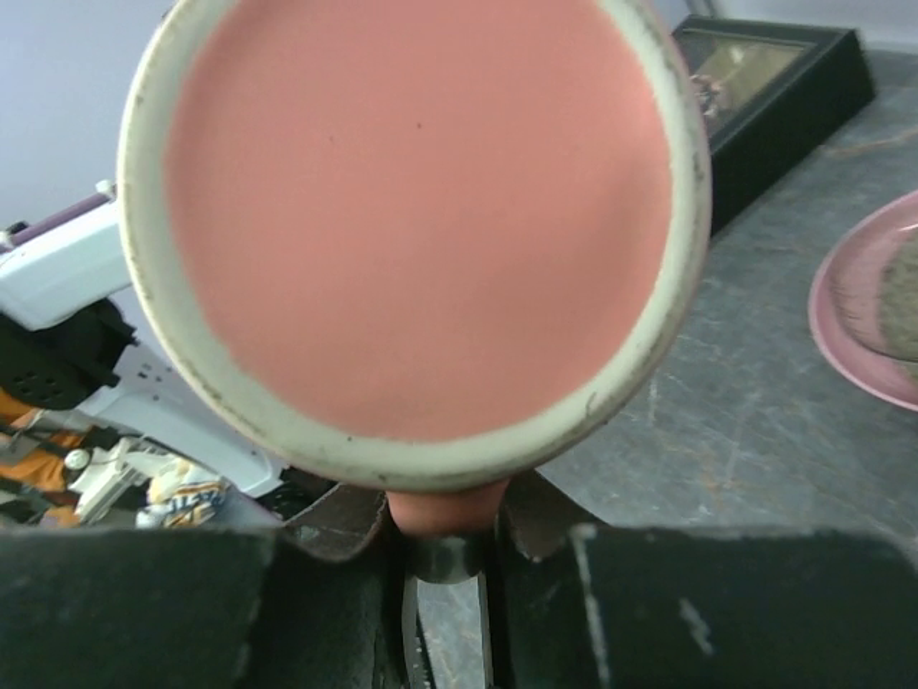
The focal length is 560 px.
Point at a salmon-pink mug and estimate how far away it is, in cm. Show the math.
Pixel: (416, 221)
Opposite edges: (129, 264), (702, 264)
Size in pixels = 702 - 129 = 573 px
Actual size ≈ 6.4 cm
Depth = focal length * actual size / size in pixels = 560 * 6.4 / 573 = 6.3 cm
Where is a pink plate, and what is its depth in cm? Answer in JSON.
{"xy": [871, 372], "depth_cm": 38.0}
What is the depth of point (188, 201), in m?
0.061
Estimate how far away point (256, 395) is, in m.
0.061
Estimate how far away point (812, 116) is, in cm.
52.2
